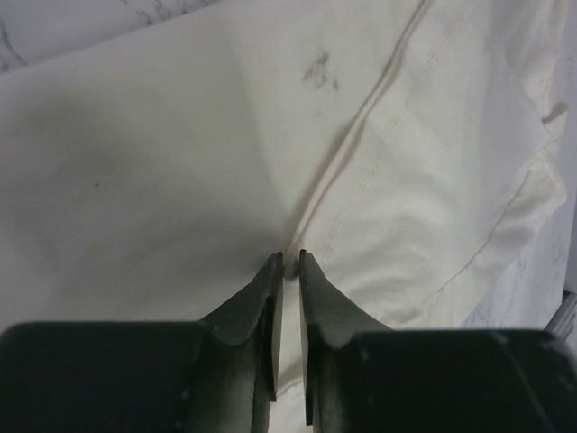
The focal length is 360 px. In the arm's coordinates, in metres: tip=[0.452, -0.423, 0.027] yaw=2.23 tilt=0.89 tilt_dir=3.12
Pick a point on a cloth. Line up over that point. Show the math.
Cloth: pixel (377, 135)
Going straight down, the gripper lands at: (282, 259)
Error right in the picture: about 0.055 m
Error up in the picture: about 0.052 m
Picture right, in the arm's axes = (cos(yaw), sin(yaw)) = (cos(2.23), sin(2.23)) = (-0.612, 0.790)
Picture up, in the arm's axes = (-sin(yaw), cos(yaw)) = (-0.790, -0.612)
Move = error right * picture right + error up * picture up = 0.055 * (-0.612, 0.790) + 0.052 * (-0.790, -0.612) = (-0.075, 0.012) m
Goal = tip + move = (0.452, -0.423) + (-0.075, 0.012) = (0.377, -0.411) m
Distance to move = sqrt((-0.075)^2 + 0.012^2) = 0.076 m
Lined up to begin with (within 0.02 m)? 0.076 >= 0.02, so no
